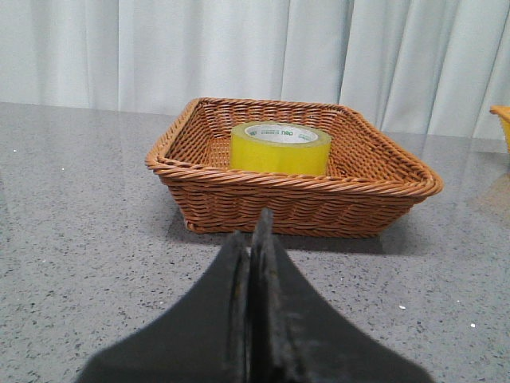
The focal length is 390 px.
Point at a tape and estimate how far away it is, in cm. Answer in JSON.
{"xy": [269, 147], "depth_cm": 38.5}
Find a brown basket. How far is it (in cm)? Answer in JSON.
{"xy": [374, 181], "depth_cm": 30.3}
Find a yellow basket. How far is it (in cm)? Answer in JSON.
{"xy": [496, 111], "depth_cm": 61.6}
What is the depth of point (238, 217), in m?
0.328
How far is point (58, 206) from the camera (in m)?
0.369
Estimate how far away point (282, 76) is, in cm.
75.5
